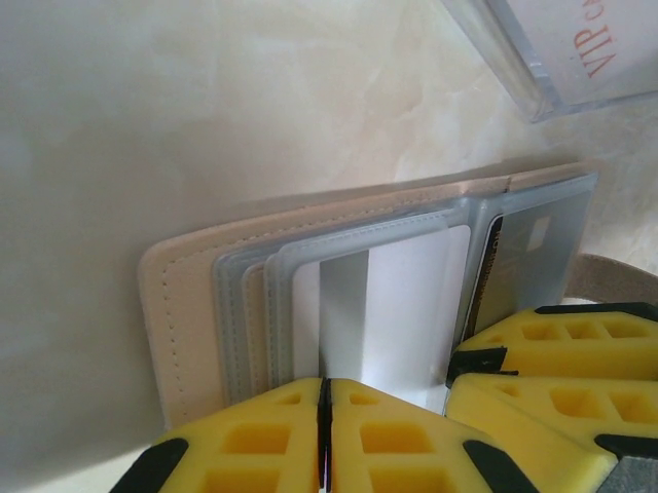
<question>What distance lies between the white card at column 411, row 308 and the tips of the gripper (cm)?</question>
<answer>Approximately 3.2 centimeters.</answer>
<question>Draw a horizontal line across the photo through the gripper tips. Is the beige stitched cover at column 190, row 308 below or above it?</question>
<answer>Above.</answer>
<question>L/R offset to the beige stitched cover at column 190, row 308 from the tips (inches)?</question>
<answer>1.0 inches left.</answer>
